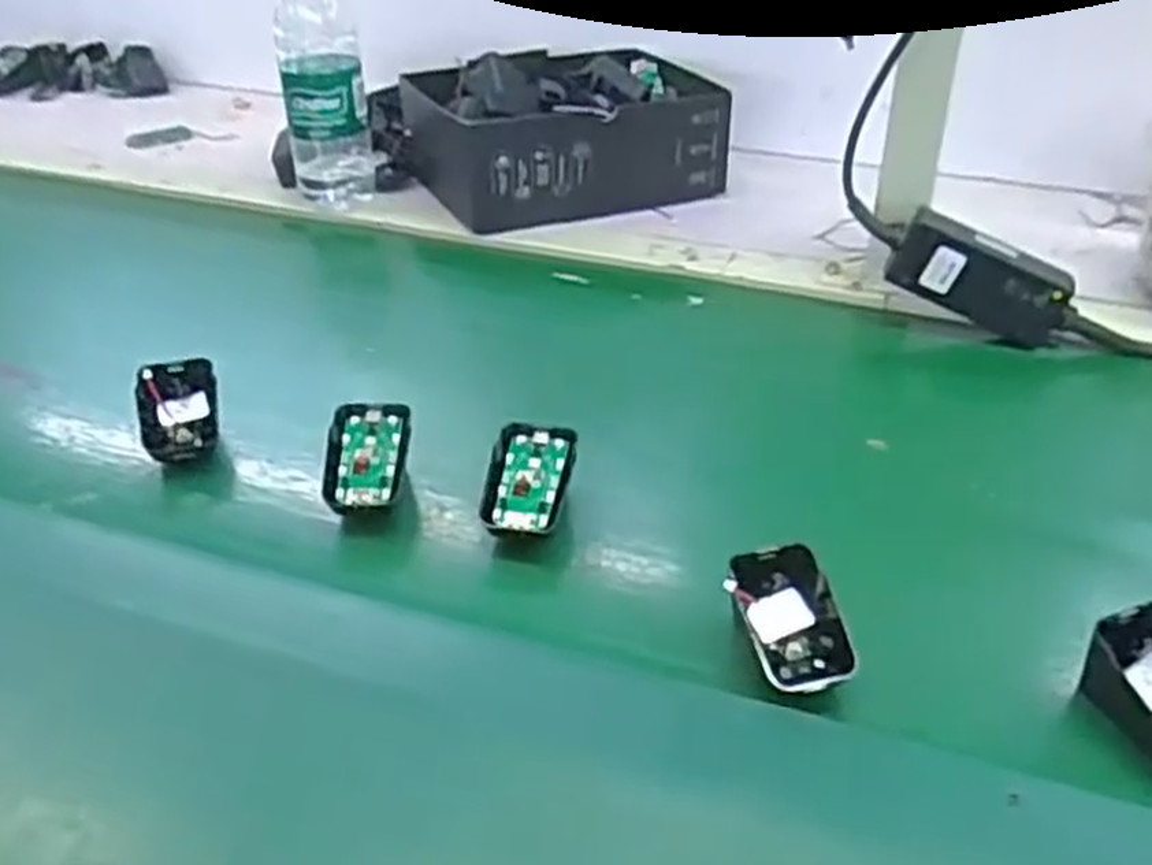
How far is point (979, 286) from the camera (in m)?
0.707
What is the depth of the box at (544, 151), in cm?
94.3
